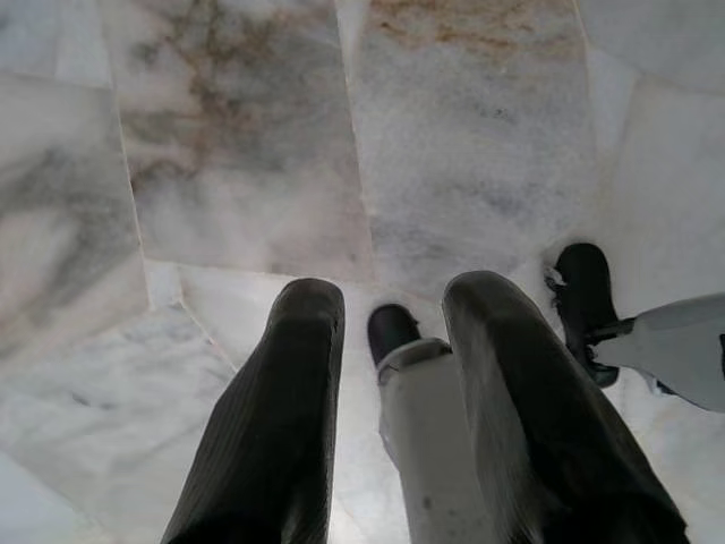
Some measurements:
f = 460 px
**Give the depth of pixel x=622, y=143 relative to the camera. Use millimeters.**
612 millimeters

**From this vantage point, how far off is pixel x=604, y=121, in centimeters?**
61.0 centimeters

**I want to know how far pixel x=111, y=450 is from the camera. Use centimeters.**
65.8 centimeters

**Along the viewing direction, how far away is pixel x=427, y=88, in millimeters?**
610 millimeters

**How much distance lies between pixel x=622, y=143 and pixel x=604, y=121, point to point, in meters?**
0.038 meters

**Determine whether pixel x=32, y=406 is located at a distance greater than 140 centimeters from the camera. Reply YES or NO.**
NO

